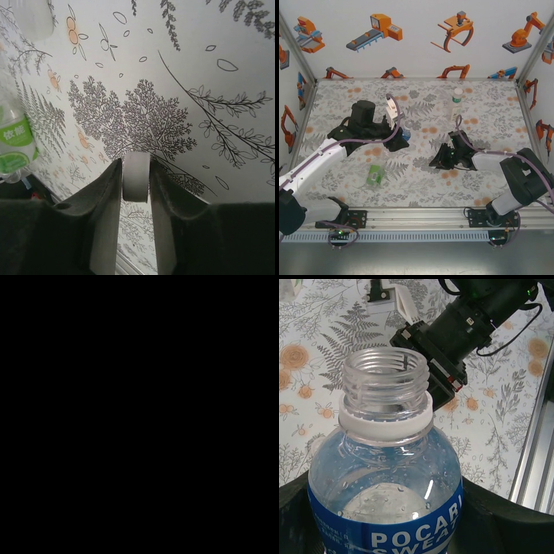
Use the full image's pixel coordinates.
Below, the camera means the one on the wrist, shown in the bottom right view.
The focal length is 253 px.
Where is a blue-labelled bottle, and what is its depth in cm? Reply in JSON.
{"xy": [384, 492], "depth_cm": 9.5}
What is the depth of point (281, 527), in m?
0.083
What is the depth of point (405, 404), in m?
0.092
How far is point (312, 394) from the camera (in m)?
0.357
